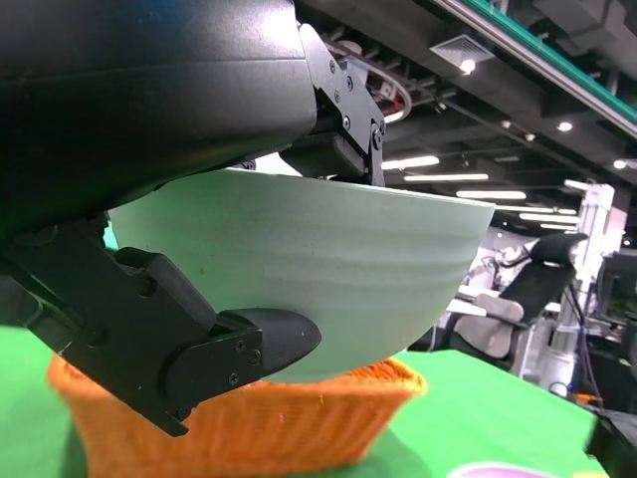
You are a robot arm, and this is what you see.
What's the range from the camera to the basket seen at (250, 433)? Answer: That's 0.289 meters.
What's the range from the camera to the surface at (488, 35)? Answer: That's 3.332 meters.
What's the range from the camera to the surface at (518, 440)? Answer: That's 0.466 meters.
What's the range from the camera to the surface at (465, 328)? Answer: That's 1.948 meters.
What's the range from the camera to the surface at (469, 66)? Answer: That's 4.062 meters.
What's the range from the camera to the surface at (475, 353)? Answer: That's 1.867 meters.
